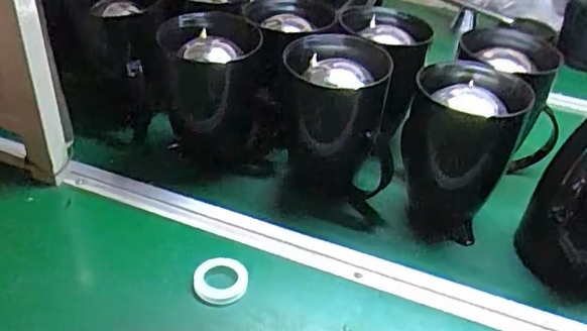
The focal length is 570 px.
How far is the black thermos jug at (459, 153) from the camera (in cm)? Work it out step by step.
Endpoints: (482, 64), (423, 240)
Actual size ~ 22.8 cm
Size in the image = sqrt((482 - 423)**2 + (240 - 64)**2) = 186 px
Distance from the camera = focal length * actual size / size in the image = 570 * 22.8 / 186 = 69.9 cm
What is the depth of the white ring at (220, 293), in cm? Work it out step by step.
Endpoints: (192, 281), (248, 281)
Actual size ~ 6.1 cm
Size in the image = 248 - 192 = 56 px
Distance from the camera = focal length * actual size / size in the image = 570 * 6.1 / 56 = 62.1 cm
